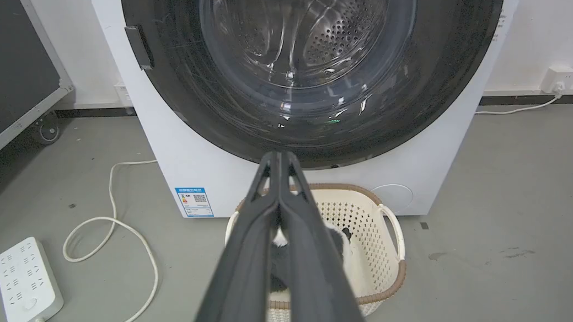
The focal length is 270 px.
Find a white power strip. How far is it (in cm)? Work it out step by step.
Pixel: (26, 283)
Opposite edges: (1, 297), (54, 276)
Apparent size = sqrt((54 - 1)^2 + (297 - 276)^2) = 57 px
Real size: about 11.6 cm
Depth = focal length * real size / apparent size = 270 * 11.6 / 57 = 54.9 cm
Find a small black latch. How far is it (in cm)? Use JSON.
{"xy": [138, 46], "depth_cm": 36.2}
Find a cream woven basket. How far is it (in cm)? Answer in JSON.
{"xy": [373, 252], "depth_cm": 53.2}
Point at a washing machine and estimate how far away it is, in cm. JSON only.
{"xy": [167, 135], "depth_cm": 50.8}
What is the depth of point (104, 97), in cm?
109.2
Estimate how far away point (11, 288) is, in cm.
56.1
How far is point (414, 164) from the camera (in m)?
0.54
